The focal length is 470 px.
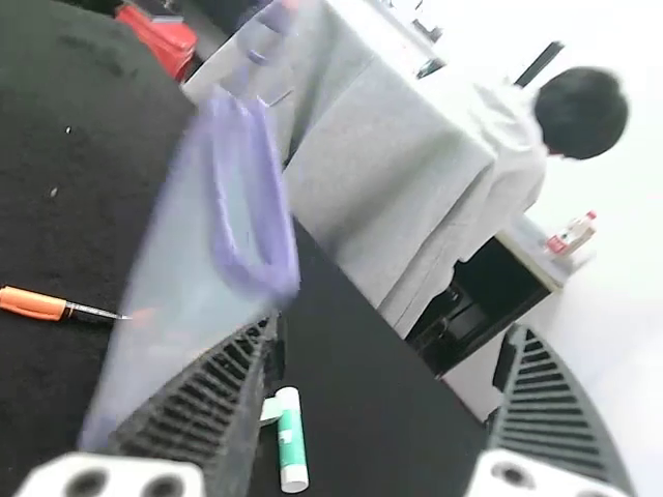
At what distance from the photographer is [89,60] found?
617 mm

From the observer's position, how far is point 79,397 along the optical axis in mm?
309

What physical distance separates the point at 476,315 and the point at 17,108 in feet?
5.11

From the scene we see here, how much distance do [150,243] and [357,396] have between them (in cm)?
25.4

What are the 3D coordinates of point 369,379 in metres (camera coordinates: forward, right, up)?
(0.509, 0.047, -0.148)

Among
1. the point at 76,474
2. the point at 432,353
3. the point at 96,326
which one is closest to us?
the point at 76,474

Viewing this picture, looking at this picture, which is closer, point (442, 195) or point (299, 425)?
point (299, 425)

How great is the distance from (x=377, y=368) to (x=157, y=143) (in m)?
0.38

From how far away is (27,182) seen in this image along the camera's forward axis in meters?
0.41

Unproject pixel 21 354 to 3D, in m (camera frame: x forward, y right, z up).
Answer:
(0.305, -0.197, -0.072)

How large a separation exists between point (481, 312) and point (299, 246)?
1.25 m

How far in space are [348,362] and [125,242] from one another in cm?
25.6

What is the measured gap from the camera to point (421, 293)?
81.6cm

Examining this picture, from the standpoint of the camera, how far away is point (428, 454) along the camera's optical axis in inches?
18.98

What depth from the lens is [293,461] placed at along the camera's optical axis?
365mm

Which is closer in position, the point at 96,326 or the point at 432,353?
the point at 96,326

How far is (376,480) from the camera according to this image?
41.5 centimetres

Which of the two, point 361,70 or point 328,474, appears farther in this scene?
point 361,70

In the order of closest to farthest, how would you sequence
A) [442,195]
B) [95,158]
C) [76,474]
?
[76,474] → [95,158] → [442,195]

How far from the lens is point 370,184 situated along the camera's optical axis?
764 mm

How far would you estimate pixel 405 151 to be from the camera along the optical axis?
74.2 cm

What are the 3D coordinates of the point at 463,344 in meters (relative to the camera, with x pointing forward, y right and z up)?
(1.744, 0.512, -0.376)

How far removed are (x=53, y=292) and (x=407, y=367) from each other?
0.39 m
